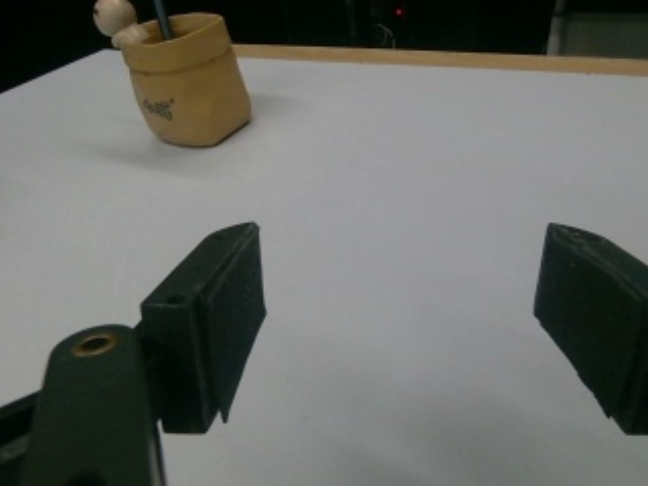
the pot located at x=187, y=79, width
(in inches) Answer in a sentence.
The breadth of the pot located at x=187, y=79 is about 3.0 inches.

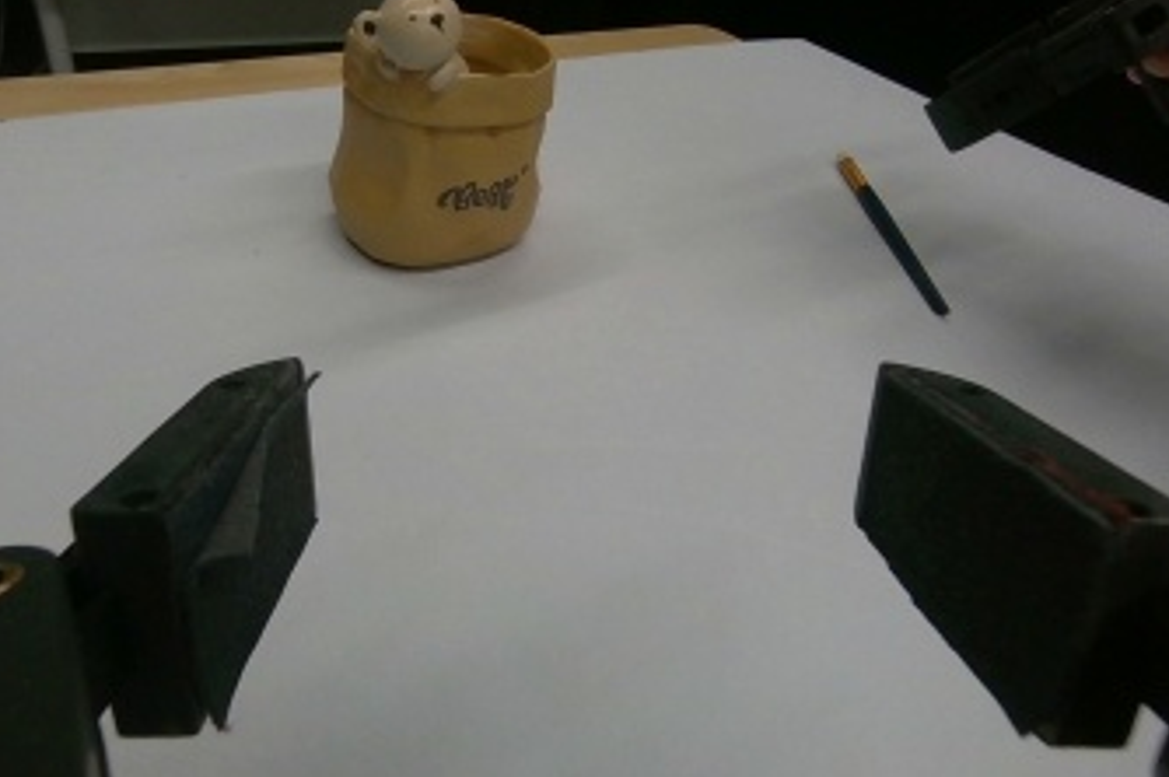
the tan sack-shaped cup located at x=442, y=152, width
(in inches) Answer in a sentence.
The breadth of the tan sack-shaped cup located at x=442, y=152 is about 2.9 inches.

